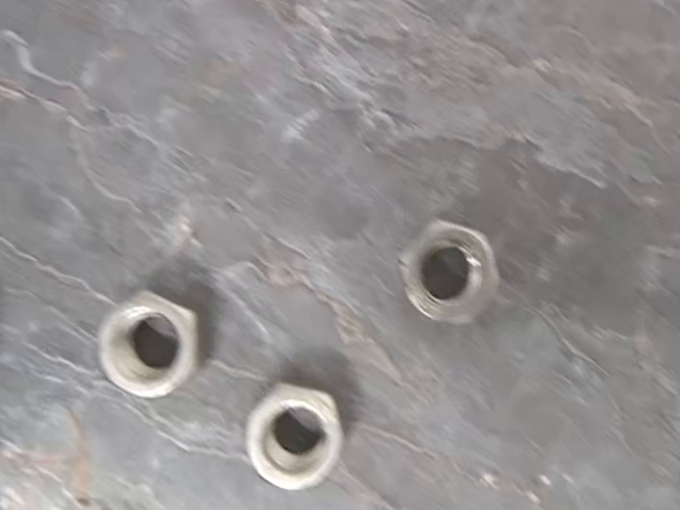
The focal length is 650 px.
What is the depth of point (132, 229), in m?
0.172
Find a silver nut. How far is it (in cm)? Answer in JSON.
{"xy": [151, 328], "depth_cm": 17.3}
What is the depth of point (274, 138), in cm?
17.6
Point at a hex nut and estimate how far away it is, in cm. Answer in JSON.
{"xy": [450, 268], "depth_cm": 17.8}
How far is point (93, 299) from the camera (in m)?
0.172
